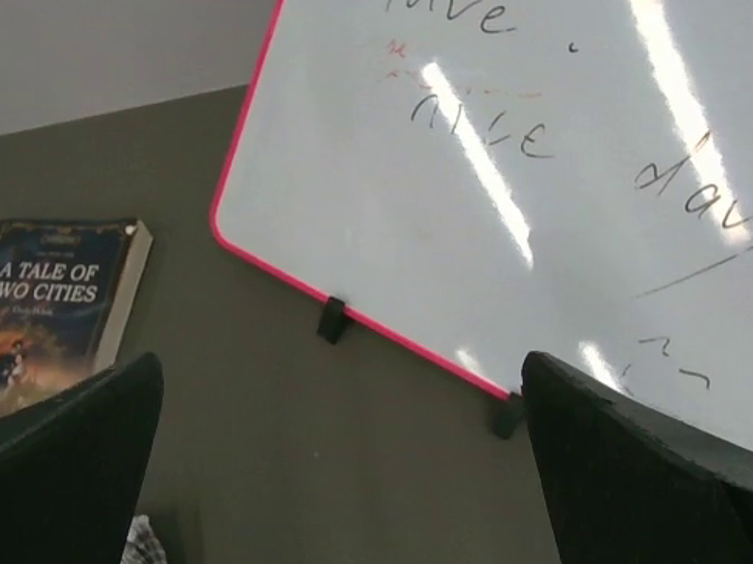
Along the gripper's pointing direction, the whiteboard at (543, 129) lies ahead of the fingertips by 23.7 cm.
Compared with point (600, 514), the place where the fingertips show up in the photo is higher.
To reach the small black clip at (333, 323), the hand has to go left.
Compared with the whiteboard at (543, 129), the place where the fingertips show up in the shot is lower.
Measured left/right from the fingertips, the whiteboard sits 12.3 cm right.
